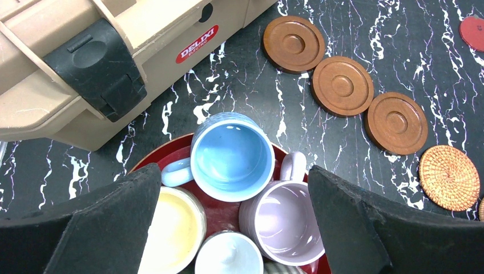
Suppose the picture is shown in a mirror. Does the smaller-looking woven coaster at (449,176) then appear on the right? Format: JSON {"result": "no"}
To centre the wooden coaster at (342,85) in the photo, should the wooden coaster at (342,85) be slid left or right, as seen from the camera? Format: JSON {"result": "left"}
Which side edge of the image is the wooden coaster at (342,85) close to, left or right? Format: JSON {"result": "right"}
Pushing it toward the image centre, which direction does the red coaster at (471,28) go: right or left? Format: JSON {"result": "left"}
